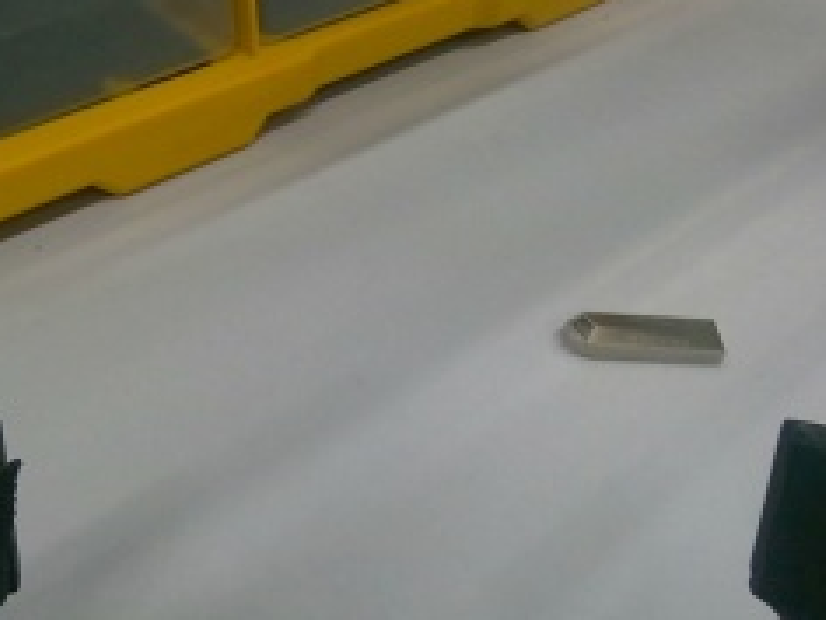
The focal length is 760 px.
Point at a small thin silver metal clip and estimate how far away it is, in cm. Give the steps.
Position in the image: (600, 334)
Endpoints: (564, 333), (722, 343)
Apparent span = sqrt((722 - 564)^2 + (343 - 333)^2) = 158 px
Actual span: about 3.9 cm
Distance = focal length * actual span / apparent span = 760 * 3.9 / 158 = 18.8 cm
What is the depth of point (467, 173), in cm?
25.1
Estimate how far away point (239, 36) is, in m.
0.246
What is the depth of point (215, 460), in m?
0.177
